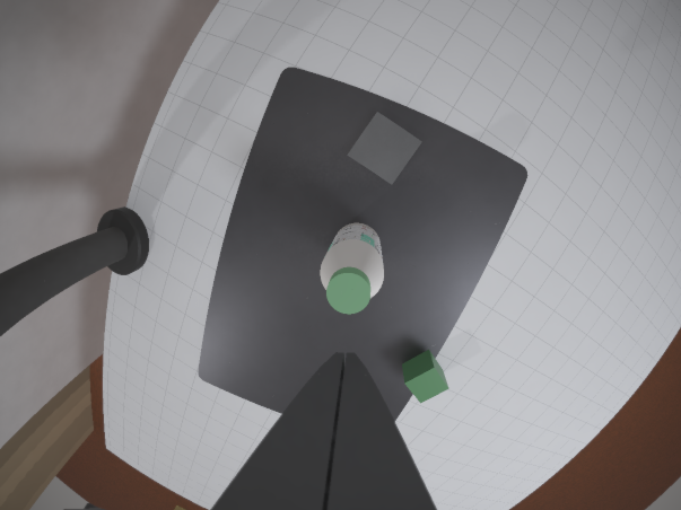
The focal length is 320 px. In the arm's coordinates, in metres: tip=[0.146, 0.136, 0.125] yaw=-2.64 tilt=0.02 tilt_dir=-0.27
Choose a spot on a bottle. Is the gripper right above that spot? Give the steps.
Bottle: pixel (351, 265)
Going straight down, the gripper lands at: (356, 279)
Offset right in the picture ≈ -0.005 m
Offset up in the picture ≈ 0.004 m
Picture right, in the arm's axes = (cos(yaw), sin(yaw)) = (cos(-2.64), sin(-2.64)) = (-0.877, -0.481)
Picture up, in the arm's axes = (-sin(yaw), cos(yaw)) = (0.481, -0.877)
Move = offset right · picture right + offset up · picture up = -0.005 · (-0.877, -0.481) + 0.004 · (0.481, -0.877) = (0.006, -0.001) m
Target = tip + move = (0.146, 0.136) + (0.006, -0.001) = (0.152, 0.135) m
Distance to move = √(0.006² + (-0.001)²) = 0.006 m
Lined up (within 0.02 m)? 0.006 < 0.02, so yes
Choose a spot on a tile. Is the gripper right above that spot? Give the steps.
Tile: pixel (384, 148)
Going straight down, the gripper lands at: (356, 279)
Offset right in the picture ≈ 0.022 m
Offset up in the picture ≈ 0.094 m
Picture right, in the arm's axes = (cos(yaw), sin(yaw)) = (cos(-2.64), sin(-2.64)) = (-0.877, -0.481)
Picture up, in the arm's axes = (-sin(yaw), cos(yaw)) = (0.481, -0.877)
Move = offset right · picture right + offset up · picture up = 0.022 · (-0.877, -0.481) + 0.094 · (0.481, -0.877) = (0.026, -0.093) m
Target = tip + move = (0.146, 0.136) + (0.026, -0.093) = (0.172, 0.043) m
Distance to move = √(0.026² + (-0.093)²) = 0.097 m
Lined up (within 0.02 m)? 0.097 ≥ 0.02, so no
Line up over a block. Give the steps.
Block: pixel (424, 376)
Going straight down, the gripper lands at: (356, 279)
Offset right in the picture ≈ 0.073 m
Offset up in the picture ≈ -0.153 m
Picture right, in the arm's axes = (cos(yaw), sin(yaw)) = (cos(-2.64), sin(-2.64)) = (-0.877, -0.481)
Picture up, in the arm's axes = (-sin(yaw), cos(yaw)) = (0.481, -0.877)
Move = offset right · picture right + offset up · picture up = 0.073 · (-0.877, -0.481) + (-0.153) · (0.481, -0.877) = (-0.138, 0.099) m
Target = tip + move = (0.146, 0.136) + (-0.138, 0.099) = (0.008, 0.235) m
Distance to move = √((-0.138)² + 0.099²) = 0.170 m
Lined up already (within 0.02 m)? 0.170 ≥ 0.02, so no
